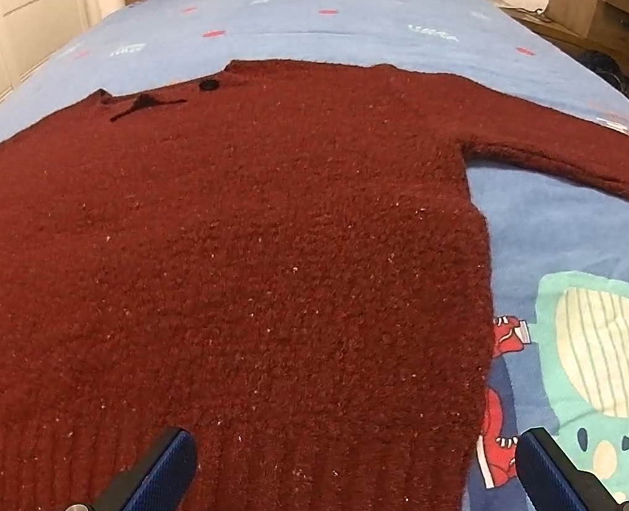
Query: From the camera's point of view, which is nearer: pixel (402,258) or pixel (487,192)?
Result: pixel (402,258)
Query: Depth of the blue dinosaur bedspread at (585,242) from the viewer?
Result: approximately 0.216 metres
Query: Pixel (272,196) is how far from the camera?
Result: approximately 0.231 metres
Query: Report the depth value at the dark red knit sweater at (219,290).
Result: approximately 0.189 metres
Query: am i right that pixel (417,296) is further from camera than pixel (153,219)
Result: nope
Query: How far away does pixel (504,339) sit from the point where this was shot?
Result: approximately 0.173 metres
Query: Between pixel (341,453) and the blue dinosaur bedspread at (585,242), how far is it?
Result: approximately 0.212 metres
Query: Depth to pixel (341,453), please.
Result: approximately 0.136 metres
